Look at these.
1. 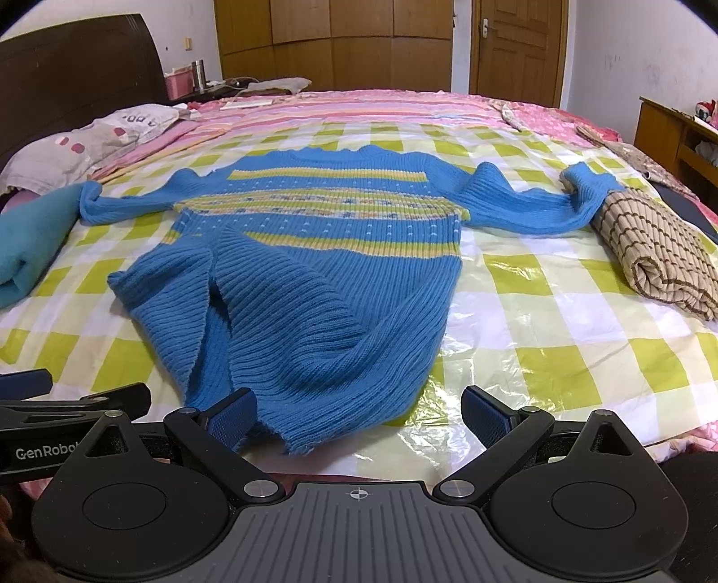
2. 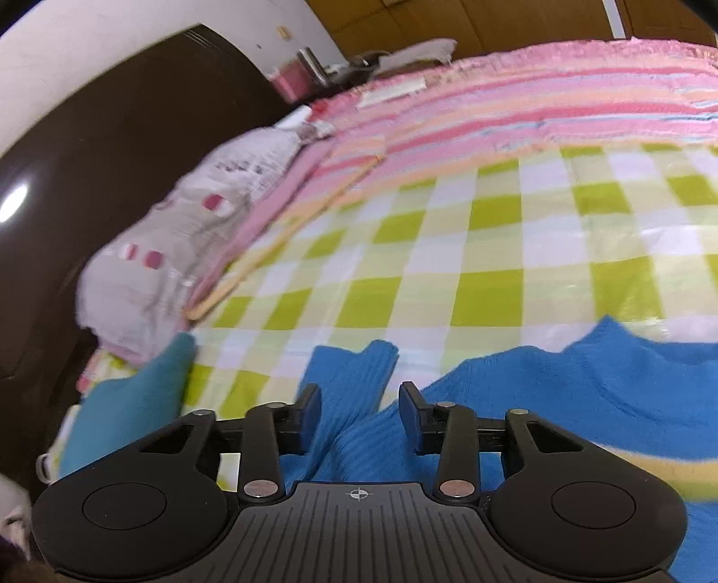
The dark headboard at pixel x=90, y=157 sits 60.4 centimetres from the camera.
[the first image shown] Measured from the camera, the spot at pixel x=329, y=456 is 17.1 centimetres away.
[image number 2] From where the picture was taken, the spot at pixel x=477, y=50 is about 137.4 centimetres away.
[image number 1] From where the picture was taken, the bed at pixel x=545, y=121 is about 84.1 centimetres away.
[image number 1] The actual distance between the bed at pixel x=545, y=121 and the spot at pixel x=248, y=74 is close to 207.3 centimetres.
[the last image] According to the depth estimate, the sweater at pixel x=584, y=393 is 15.4 centimetres from the camera.
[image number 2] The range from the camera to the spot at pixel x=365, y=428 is 18.5 centimetres.
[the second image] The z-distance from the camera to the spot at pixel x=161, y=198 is 77.4 centimetres.
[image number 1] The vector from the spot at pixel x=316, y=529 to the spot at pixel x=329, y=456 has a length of 13.5 centimetres.
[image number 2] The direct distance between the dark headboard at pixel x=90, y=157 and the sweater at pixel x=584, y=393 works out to 105.7 centimetres.
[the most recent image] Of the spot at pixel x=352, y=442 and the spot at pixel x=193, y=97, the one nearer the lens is the spot at pixel x=352, y=442.
